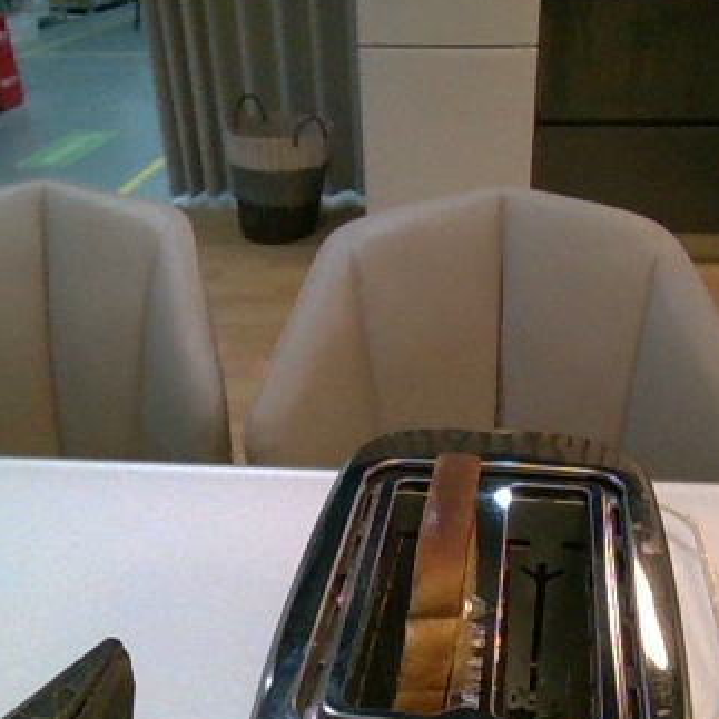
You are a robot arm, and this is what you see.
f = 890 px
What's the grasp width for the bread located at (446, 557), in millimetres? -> I'd estimate 24 millimetres.
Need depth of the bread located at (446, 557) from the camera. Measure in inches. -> Roughly 13 inches.
